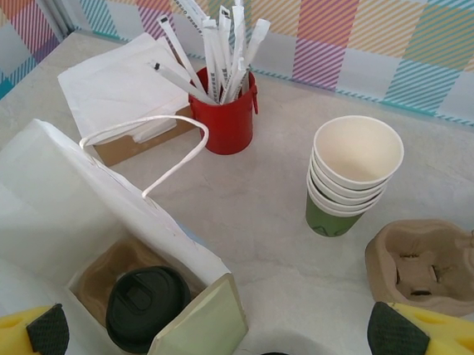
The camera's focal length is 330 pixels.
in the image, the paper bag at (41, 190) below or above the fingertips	above
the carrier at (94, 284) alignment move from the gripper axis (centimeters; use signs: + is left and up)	16.1, -22.5
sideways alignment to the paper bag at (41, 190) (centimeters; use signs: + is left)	16.2
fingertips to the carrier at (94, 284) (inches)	15.3
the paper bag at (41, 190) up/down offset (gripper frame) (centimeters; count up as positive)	-5.4
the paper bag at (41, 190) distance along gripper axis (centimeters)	20.6
